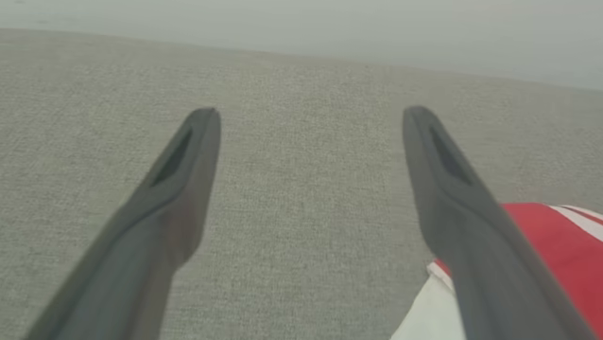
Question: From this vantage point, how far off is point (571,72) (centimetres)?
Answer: Maybe 66.0cm.

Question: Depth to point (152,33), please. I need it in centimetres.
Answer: Roughly 63.9cm.

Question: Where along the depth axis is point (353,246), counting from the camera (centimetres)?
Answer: 27.3cm, roughly.

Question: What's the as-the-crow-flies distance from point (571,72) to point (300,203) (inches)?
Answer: The distance is about 22.6in.

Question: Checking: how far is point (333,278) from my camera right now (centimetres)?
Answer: It's 25.7cm away.

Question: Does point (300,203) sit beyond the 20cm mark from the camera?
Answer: Yes.

